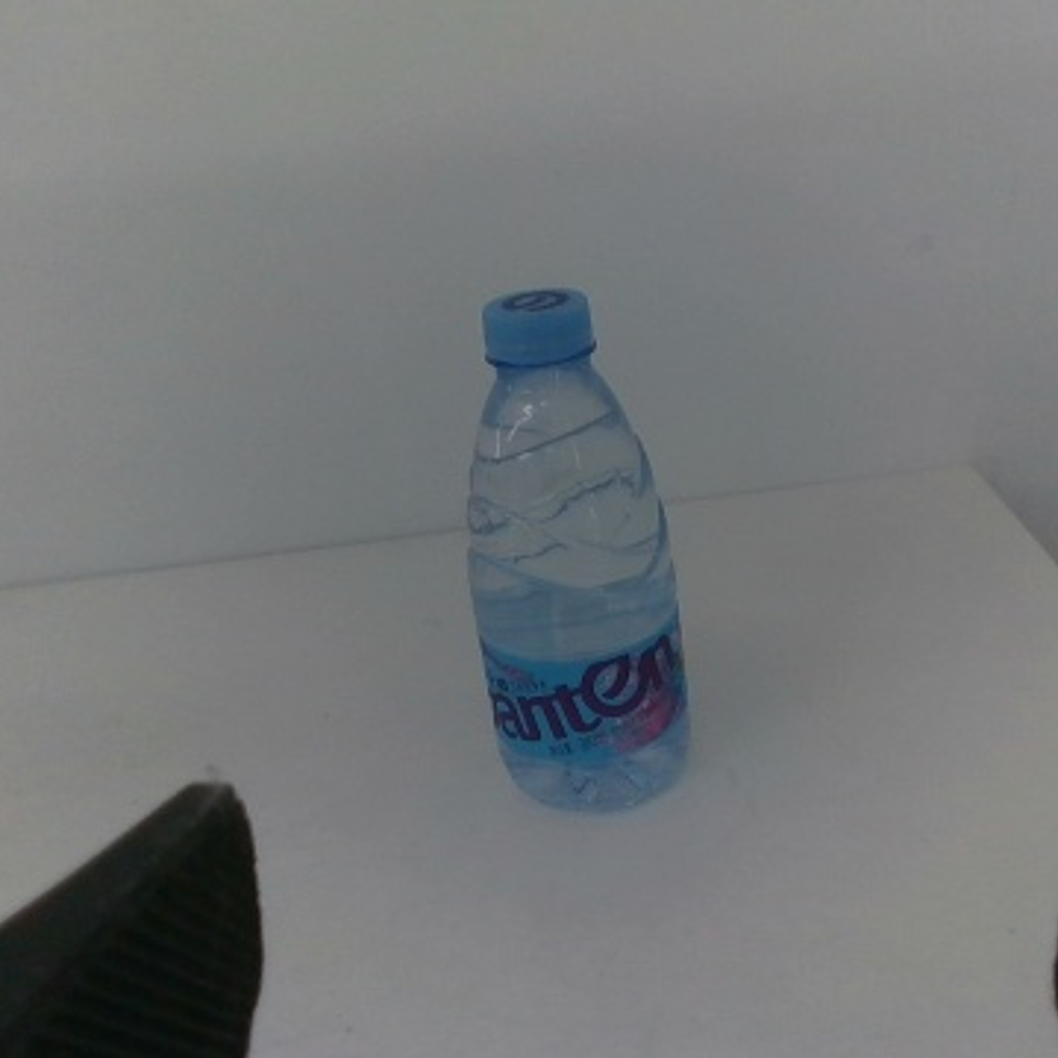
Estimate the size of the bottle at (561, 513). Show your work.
Physical size: about 16.7 cm
Opposite edges: (528, 291), (607, 808)
Size in pixels = sqrt((607 - 528)^2 + (808 - 291)^2) = 523 px
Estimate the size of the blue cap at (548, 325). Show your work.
Physical size: about 3.0 cm
Opposite edges: (485, 336), (590, 319)
Size in pixels = sqrt((590 - 485)^2 + (336 - 319)^2) = 106 px
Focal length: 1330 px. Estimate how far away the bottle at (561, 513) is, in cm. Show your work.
Depth = focal length * physical size / size in pixels = 1330 * 16.7 / 523 = 42.5 cm
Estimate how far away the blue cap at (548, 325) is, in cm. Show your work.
Depth = focal length * physical size / size in pixels = 1330 * 3.0 / 106 = 37.6 cm
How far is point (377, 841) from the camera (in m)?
0.44
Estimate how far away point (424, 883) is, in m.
0.41
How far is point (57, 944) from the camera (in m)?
0.09
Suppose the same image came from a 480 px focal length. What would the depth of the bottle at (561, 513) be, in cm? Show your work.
Depth = focal length * physical size / size in pixels = 480 * 16.7 / 523 = 15.3 cm
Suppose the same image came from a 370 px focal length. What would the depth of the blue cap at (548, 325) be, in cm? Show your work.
Depth = focal length * physical size / size in pixels = 370 * 3.0 / 106 = 10.5 cm
